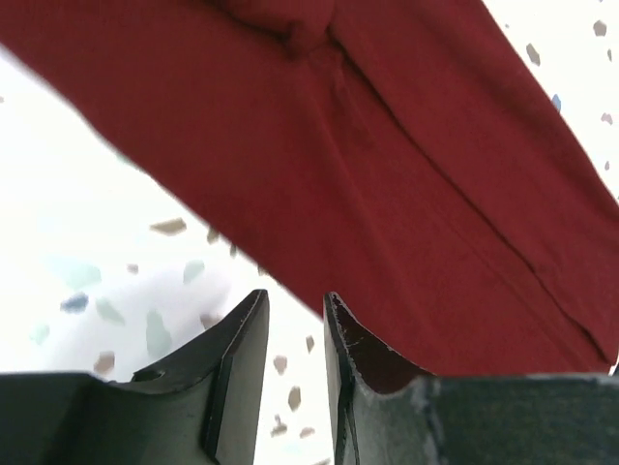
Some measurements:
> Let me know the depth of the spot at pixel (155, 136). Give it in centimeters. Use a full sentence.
The spot at pixel (155, 136) is at a depth of 18.0 cm.
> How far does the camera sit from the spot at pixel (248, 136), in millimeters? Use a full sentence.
Looking through the camera, the spot at pixel (248, 136) is about 199 mm away.
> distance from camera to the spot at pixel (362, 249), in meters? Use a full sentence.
The distance between the lens and the spot at pixel (362, 249) is 0.229 m.
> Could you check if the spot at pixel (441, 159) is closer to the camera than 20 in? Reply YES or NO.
YES
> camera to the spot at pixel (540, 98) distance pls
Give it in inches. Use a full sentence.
Measured from the camera, the spot at pixel (540, 98) is 11.0 in away.
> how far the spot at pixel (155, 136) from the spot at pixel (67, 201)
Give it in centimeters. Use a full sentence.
The estimated distance from the spot at pixel (67, 201) to the spot at pixel (155, 136) is 5.0 cm.
